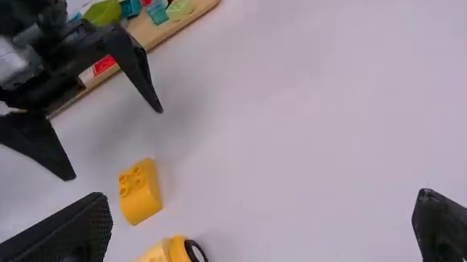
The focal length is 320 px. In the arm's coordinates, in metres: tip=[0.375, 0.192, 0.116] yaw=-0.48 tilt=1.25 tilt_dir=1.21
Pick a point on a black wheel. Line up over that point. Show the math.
Black wheel: at (196, 253)
Going straight down, the gripper lands: below the image
Error right in the image ≈ -0.107 m
Error up in the image ≈ 0.043 m
Image right, in the arm's axes = (cos(yaw), sin(yaw)) = (cos(-0.48), sin(-0.48)) = (0.887, -0.462)
Image up, in the arm's axes = (-sin(yaw), cos(yaw)) = (0.462, 0.887)
Move = error right × image right + error up × image up = -0.107 × (0.887, -0.462) + 0.043 × (0.462, 0.887) = (-0.075, 0.088) m
Goal = tip + move = (0.375, 0.192) + (-0.075, 0.088) = (0.300, 0.280) m
Length of the move = √((-0.075)² + 0.088²) = 0.116 m
Lined up already (within 0.02 m)? 0.116 ≥ 0.02, so no
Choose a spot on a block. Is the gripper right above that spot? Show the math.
Block: at (138, 186)
Going straight down, the gripper lands: below the image
Error right in the image ≈ -0.168 m
Error up in the image ≈ 0.104 m
Image right, in the arm's axes = (cos(yaw), sin(yaw)) = (cos(-0.48), sin(-0.48)) = (0.887, -0.462)
Image up, in the arm's axes = (-sin(yaw), cos(yaw)) = (0.462, 0.887)
Move = error right × image right + error up × image up = -0.168 × (0.887, -0.462) + 0.104 × (0.462, 0.887) = (-0.101, 0.170) m
Goal = tip + move = (0.375, 0.192) + (-0.101, 0.170) = (0.274, 0.362) m
Length of the move = √((-0.101)² + 0.170²) = 0.198 m
Lined up (within 0.02 m)? 0.198 ≥ 0.02, so no
